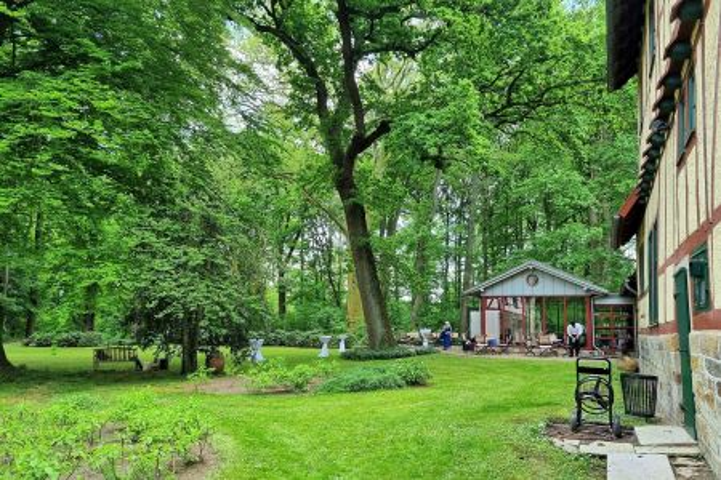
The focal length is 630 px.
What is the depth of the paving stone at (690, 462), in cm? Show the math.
Opposite edges: (671, 461), (705, 462)
Actual size ≈ 35.9 cm
Size in pixels = √((705 - 671)² + (462 - 461)²) = 34 px
Distance = focal length × actual size / size in pixels = 630 × 35.9 / 34 = 665.2 cm
